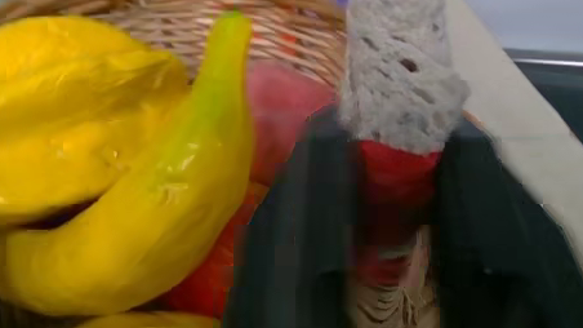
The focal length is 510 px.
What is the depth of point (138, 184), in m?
0.129
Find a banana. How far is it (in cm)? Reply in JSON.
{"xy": [170, 193], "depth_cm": 12.8}
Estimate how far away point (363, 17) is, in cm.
7.1
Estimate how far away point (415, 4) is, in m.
0.070
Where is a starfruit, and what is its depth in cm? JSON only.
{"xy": [40, 114], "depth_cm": 14.4}
